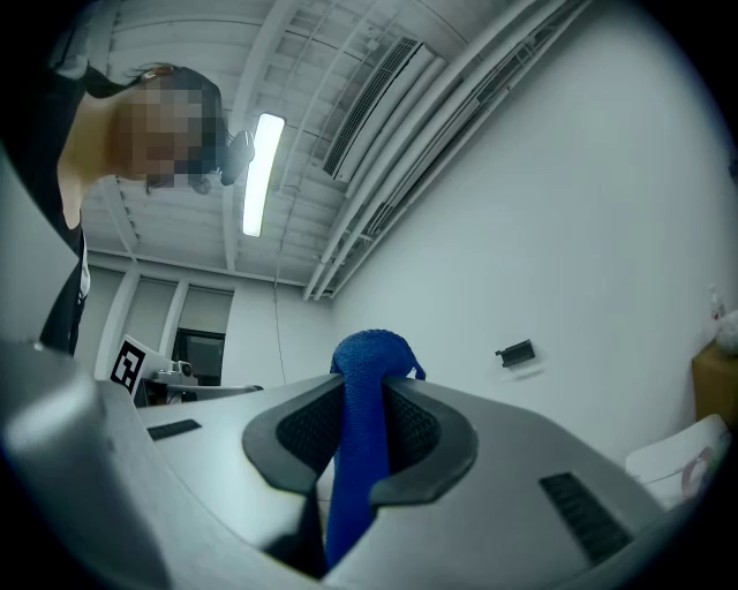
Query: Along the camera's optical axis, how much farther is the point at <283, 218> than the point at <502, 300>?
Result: About 1.04m.
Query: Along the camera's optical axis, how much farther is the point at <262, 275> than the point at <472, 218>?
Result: About 1.35m.
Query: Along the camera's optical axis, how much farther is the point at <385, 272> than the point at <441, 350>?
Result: About 0.69m.
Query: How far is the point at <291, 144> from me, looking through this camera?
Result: About 1.21m.
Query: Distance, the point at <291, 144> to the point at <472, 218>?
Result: About 1.61m.
